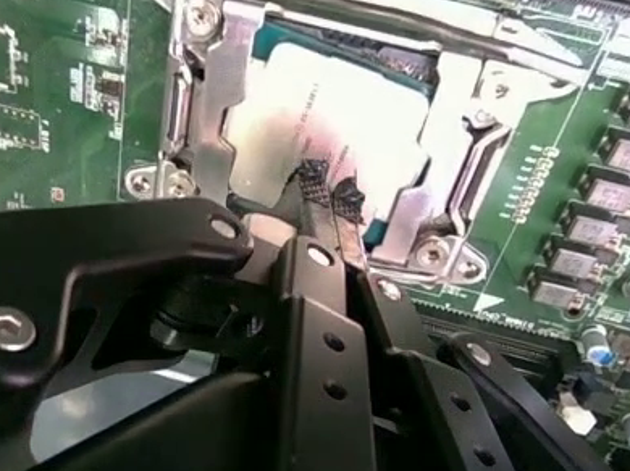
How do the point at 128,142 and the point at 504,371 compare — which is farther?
the point at 128,142

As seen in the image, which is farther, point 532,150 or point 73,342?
point 532,150

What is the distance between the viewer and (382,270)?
0.601 ft

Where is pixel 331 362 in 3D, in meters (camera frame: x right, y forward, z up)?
(0.002, 0.088, -0.017)

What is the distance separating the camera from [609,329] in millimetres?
186

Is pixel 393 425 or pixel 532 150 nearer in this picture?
pixel 393 425

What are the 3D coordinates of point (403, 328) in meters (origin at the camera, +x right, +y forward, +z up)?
(0.016, 0.117, -0.017)

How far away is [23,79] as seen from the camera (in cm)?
16.5

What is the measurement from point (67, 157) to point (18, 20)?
3.8 centimetres

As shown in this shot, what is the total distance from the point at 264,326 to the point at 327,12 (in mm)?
76

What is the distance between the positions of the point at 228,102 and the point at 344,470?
0.106 metres

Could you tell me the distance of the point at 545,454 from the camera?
0.336 feet

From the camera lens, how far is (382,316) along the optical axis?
11.6 cm

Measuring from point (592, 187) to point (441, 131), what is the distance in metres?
0.038

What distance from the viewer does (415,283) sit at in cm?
18.4

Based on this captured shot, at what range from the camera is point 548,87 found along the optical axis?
0.150 meters

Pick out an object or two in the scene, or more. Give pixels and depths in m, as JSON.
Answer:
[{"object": "cpu cover", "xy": [210, 99], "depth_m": 0.155}, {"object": "thin metal lever", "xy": [396, 8], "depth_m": 0.144}]

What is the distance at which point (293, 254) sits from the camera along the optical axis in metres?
0.118
